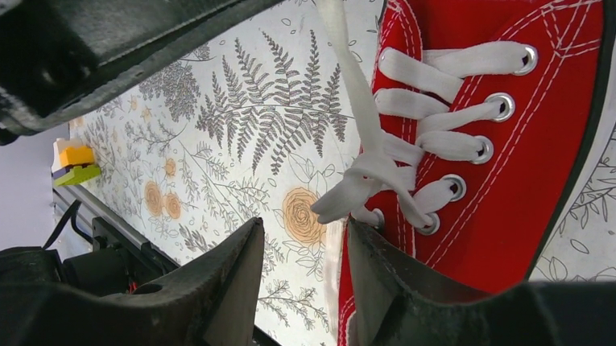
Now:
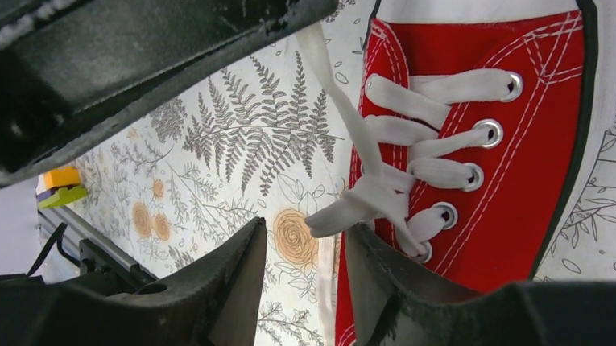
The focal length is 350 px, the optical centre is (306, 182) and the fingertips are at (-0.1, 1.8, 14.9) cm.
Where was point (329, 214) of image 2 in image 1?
[335, 196]
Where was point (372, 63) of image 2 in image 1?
[386, 37]
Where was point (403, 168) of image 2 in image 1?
[412, 141]
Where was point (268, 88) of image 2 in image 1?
[282, 68]
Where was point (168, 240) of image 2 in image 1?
[179, 218]
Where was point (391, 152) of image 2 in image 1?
[401, 125]
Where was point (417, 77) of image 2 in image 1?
[431, 51]
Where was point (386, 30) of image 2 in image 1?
[402, 4]
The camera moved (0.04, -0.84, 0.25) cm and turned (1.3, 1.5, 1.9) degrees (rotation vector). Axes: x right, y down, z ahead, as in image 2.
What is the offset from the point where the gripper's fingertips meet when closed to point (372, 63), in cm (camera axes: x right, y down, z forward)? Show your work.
In image 1: (386, 37)
Lens distortion: small
With the camera's turn undone = (386, 37) rotated by (-1.3, -1.5, -1.9) degrees = (371, 45)
Parallax in y = 45 - 63 = -18 px
Pixels from centre = 45 - 182 = -137 px
Depth = (focal length * move down - pixels from centre * move ahead) / parallax = (350 * (-0.84) - (-137) * 0.25) / (-18) = (-294 - (-34.25)) / (-18) = -259.75 / (-18) = 14.4 cm
Right of the camera = (x - centre x) * depth / focal length = (372 - 306) * 14.4 / 350 = 2.7 cm
Down from the camera = (y - centre y) * depth / focal length = (63 - 182) * 14.4 / 350 = -4.9 cm
Offset = (right, down, depth) - fingertips = (2.7, -4.9, 14.4) - (-0.1, 1.8, 14.9) = (2.8, -6.7, -0.5) cm
Between the fingers? no
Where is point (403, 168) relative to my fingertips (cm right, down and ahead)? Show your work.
In image 1: (412, 141)
Lens distortion: small
With the camera's turn undone = (412, 141) rotated by (-1.3, -1.5, -1.9) degrees = (401, 146)
Parallax in y = 146 - 168 = -22 px
Pixels from centre = 146 - 182 = -36 px
Depth = (focal length * move down - pixels from centre * move ahead) / parallax = (350 * (-0.84) - (-36) * 0.25) / (-22) = (-294 - (-9)) / (-22) = -285 / (-22) = 13.0 cm
Right of the camera = (x - centre x) * depth / focal length = (403 - 306) * 13.0 / 350 = 3.6 cm
Down from the camera = (y - centre y) * depth / focal length = (168 - 182) * 13.0 / 350 = -0.5 cm
Offset = (right, down, depth) - fingertips = (3.6, -0.5, 13.0) - (-0.1, 1.8, 14.9) = (3.7, -2.3, -1.9) cm
Between the fingers? no
